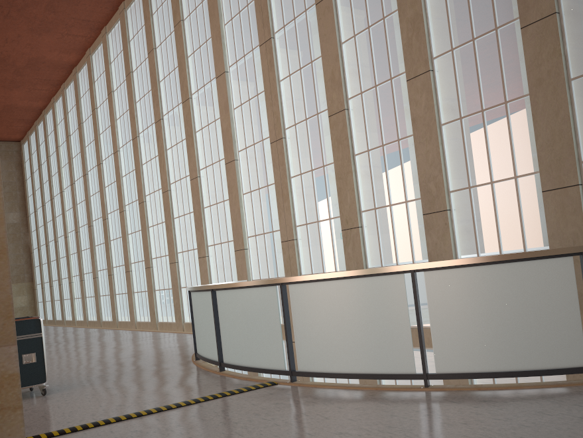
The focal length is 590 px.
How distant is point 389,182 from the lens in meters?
16.4

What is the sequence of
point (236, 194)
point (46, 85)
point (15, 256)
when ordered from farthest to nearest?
point (15, 256) > point (46, 85) > point (236, 194)

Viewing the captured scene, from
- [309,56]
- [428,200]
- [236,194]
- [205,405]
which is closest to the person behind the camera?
[205,405]

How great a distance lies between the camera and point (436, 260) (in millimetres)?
14888

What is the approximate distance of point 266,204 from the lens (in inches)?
847

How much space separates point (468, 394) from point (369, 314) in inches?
71.1

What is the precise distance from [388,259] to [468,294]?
842 centimetres

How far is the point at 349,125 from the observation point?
17.5 m

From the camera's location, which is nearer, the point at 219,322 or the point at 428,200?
the point at 219,322

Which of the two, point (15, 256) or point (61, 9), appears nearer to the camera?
point (61, 9)

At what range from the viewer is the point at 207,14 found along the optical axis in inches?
966

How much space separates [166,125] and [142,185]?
4.21m

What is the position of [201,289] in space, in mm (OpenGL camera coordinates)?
(-1883, -1472, -12230)

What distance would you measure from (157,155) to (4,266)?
24.7 meters

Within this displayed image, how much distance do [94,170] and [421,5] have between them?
28321 mm

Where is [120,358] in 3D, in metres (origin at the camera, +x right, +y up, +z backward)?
(-4.74, -3.86, -15.93)

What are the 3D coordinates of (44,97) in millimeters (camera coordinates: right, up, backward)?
(-19095, 9326, -45293)

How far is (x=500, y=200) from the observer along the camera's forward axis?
13.5 m

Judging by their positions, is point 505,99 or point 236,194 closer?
point 505,99

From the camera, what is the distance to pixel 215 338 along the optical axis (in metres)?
11.9

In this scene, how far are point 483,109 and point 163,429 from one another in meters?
10.2

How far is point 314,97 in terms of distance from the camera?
747 inches

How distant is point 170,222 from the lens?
92.7 ft
